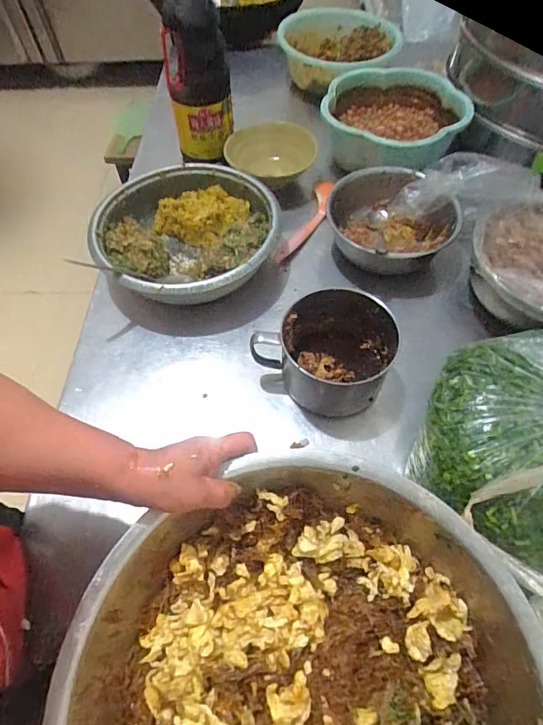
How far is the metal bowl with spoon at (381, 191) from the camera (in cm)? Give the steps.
Edges: (326, 219), (461, 219)
Real size across the line of sight ≈ 22.2 cm
Apparent size = 461 - 326 = 135 px
Focal length ≈ 420 px
Distance from the camera = focal length · real size / apparent size = 420 · 22.2 / 135 = 69.1 cm
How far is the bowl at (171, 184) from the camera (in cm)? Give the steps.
Edges: (87, 234), (280, 234)
Real size across the line of sight ≈ 31.5 cm
Apparent size = 280 - 87 = 193 px
Distance from the camera = focal length · real size / apparent size = 420 · 31.5 / 193 = 68.5 cm
